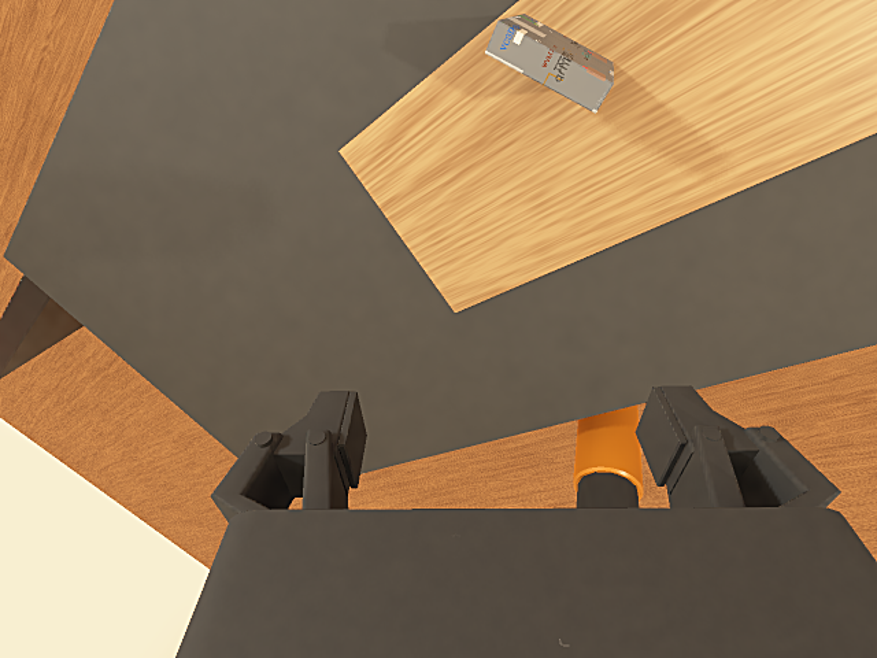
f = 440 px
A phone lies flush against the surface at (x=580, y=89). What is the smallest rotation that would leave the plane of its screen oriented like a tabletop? About 0°
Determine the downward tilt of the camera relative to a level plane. About 49°
